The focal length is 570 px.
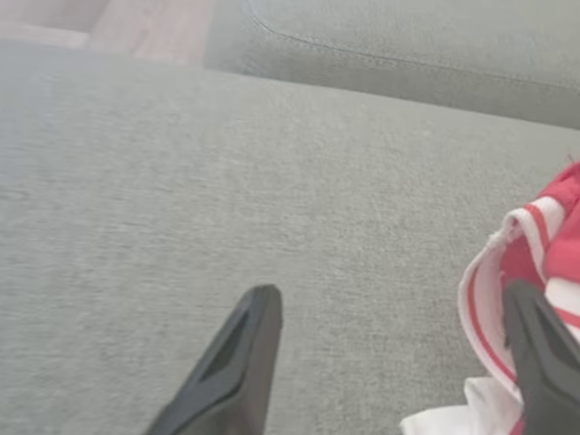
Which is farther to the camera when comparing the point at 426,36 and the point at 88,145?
the point at 426,36

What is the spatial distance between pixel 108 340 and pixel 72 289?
27 mm

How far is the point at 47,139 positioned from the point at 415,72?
328mm

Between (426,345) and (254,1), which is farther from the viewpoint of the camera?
(254,1)

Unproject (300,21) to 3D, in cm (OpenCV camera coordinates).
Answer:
(1.1, -17.3, 51.2)

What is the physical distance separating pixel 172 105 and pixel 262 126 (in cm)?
4.9

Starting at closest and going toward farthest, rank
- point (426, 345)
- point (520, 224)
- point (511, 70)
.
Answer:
point (520, 224)
point (426, 345)
point (511, 70)

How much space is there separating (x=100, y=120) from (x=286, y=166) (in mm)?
94

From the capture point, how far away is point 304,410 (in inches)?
6.87

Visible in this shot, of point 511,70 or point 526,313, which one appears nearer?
point 526,313

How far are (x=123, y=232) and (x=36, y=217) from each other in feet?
0.110

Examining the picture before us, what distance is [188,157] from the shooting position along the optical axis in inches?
10.81

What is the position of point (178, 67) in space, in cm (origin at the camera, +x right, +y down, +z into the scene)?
(-6.4, -8.8, 35.3)

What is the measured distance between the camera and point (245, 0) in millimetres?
551

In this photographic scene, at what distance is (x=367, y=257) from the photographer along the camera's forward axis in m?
0.229

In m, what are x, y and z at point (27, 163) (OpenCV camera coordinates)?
(-0.110, -0.023, 0.261)

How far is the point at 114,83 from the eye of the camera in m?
0.326

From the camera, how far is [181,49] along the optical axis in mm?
1170

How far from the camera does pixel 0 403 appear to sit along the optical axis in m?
0.173

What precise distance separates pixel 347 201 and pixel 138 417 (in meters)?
0.130

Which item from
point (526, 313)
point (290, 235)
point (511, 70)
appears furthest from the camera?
point (511, 70)

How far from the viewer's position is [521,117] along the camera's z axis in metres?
0.515

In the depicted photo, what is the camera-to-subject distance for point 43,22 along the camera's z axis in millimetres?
1174
